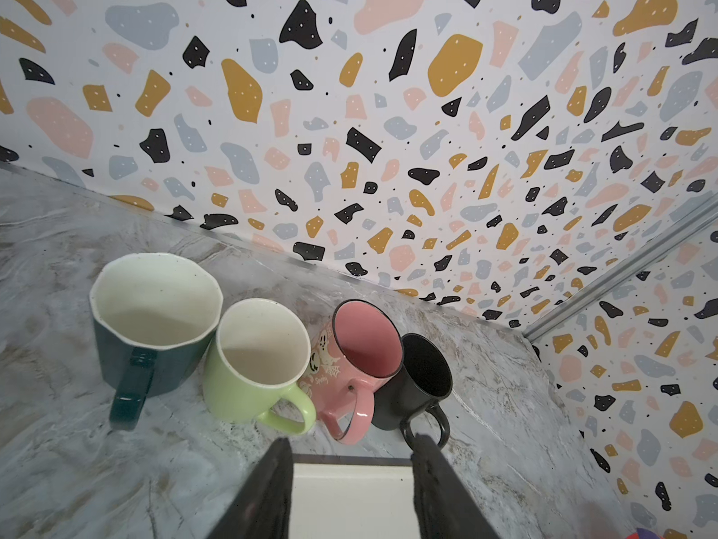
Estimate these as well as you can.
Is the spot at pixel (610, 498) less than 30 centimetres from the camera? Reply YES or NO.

NO

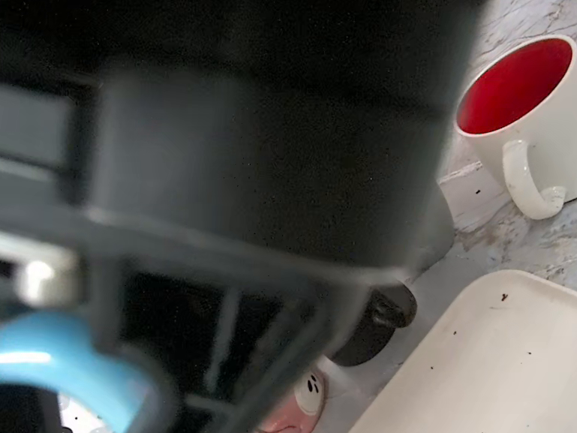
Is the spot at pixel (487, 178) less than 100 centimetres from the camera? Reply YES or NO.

YES

